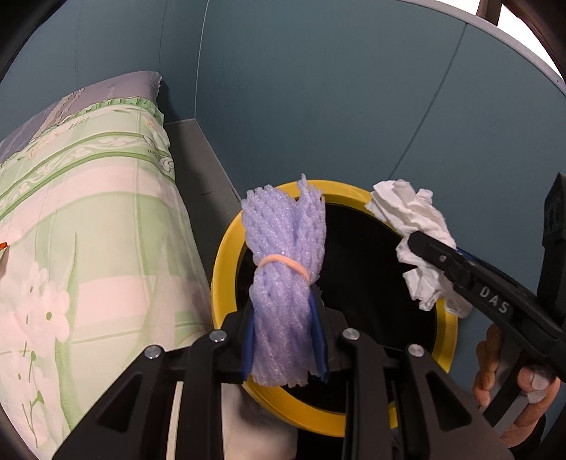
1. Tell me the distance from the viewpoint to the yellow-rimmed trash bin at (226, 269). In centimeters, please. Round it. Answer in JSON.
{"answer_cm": 16}
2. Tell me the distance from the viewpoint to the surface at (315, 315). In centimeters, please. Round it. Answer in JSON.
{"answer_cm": 9}
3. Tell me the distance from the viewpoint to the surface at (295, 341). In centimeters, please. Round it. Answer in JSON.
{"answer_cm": 9}
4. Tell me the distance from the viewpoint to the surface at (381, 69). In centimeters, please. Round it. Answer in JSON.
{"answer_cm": 25}
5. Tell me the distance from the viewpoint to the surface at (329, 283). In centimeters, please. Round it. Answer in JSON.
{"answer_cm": 36}
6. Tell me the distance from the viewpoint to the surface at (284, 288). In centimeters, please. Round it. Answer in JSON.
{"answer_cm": 10}
